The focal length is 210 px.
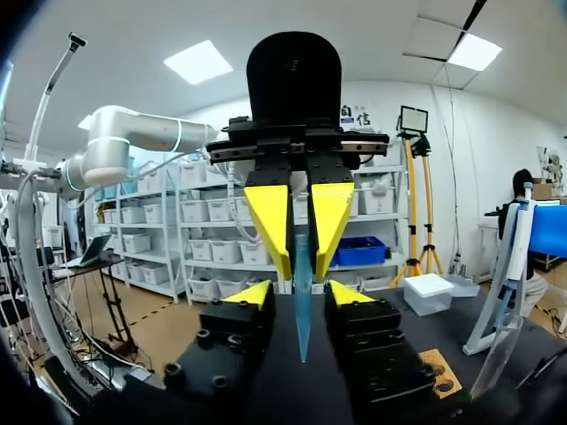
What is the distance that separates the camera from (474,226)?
182.0cm

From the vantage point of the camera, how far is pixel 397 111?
80.86 inches

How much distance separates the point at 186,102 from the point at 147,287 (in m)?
2.654

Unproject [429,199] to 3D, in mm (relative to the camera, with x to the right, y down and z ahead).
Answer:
(1357, -119, 1612)

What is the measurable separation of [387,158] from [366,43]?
4.001 feet

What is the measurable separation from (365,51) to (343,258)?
2.094 m

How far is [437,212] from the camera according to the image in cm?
195.1

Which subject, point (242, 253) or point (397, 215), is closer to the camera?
point (397, 215)

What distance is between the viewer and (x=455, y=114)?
1.845 m

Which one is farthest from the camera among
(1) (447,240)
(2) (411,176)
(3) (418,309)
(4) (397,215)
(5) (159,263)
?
(5) (159,263)

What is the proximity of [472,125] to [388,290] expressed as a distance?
2.884 m

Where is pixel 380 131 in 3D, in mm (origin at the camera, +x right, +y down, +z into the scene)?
(1118, -943, 2117)

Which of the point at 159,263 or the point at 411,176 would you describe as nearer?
the point at 411,176

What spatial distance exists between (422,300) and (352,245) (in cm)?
165.1

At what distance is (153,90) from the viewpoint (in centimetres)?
201.3

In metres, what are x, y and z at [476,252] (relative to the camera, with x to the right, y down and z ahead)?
(2.457, 0.551, 1.802)

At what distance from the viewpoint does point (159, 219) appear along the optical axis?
2219mm

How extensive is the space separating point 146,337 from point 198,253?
1116 millimetres

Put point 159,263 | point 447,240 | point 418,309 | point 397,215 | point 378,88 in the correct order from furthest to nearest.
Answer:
1. point 159,263
2. point 378,88
3. point 447,240
4. point 397,215
5. point 418,309

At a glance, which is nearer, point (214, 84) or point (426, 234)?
point (426, 234)

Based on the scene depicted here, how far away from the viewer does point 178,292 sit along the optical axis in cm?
224.6

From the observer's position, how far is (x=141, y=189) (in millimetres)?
2347

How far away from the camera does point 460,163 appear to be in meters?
1.866
